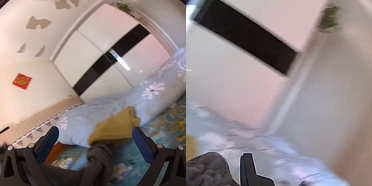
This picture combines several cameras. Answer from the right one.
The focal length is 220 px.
- pixel [285, 72] depth (from camera): 2.20 m.
- pixel [348, 27] minus pixel [265, 87] depth: 0.93 m.
- pixel [316, 90] to pixel [310, 115] dist: 0.39 m.
- pixel [330, 70] range from camera: 3.20 m.
